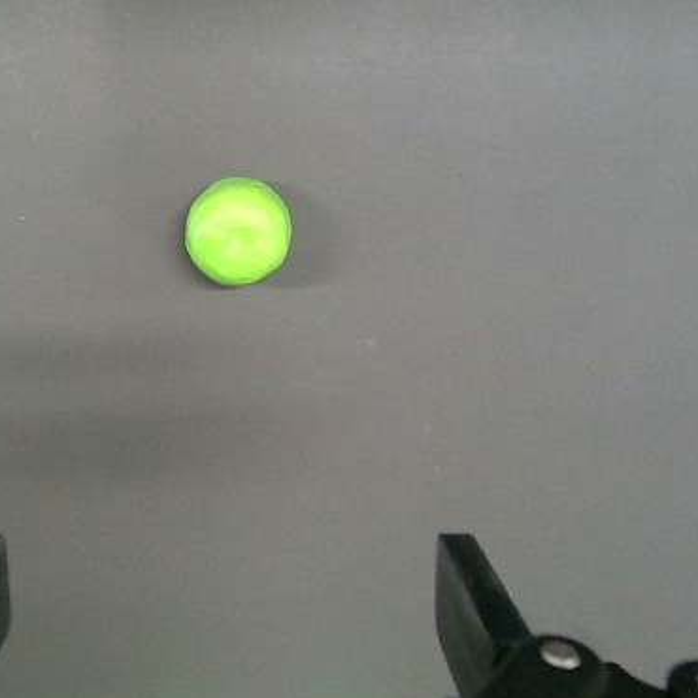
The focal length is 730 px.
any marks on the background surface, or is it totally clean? A few tiny pale specks
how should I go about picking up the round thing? Center the open fingers over it, close gently on opposite sides, and lift straight up.
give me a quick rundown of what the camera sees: A bright green, roundish object sits by itself on a plain grey surface, toward the upper left. Black gripper parts show at the bottom of the view, with one finger at the lower right and a bit of another at the left edge. Nothing is between the fingers.
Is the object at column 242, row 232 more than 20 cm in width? no
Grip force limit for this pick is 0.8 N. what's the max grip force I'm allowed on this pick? 0.8 N
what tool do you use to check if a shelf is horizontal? A spirit level
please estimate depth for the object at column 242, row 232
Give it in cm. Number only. 51
